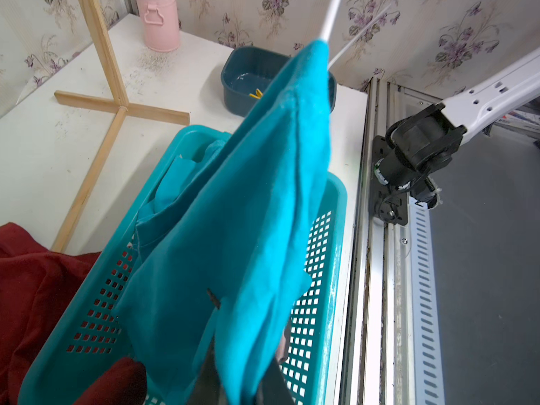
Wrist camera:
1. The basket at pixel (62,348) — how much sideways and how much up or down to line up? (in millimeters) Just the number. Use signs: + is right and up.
[-172, -140]
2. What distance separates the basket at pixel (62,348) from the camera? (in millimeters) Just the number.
227
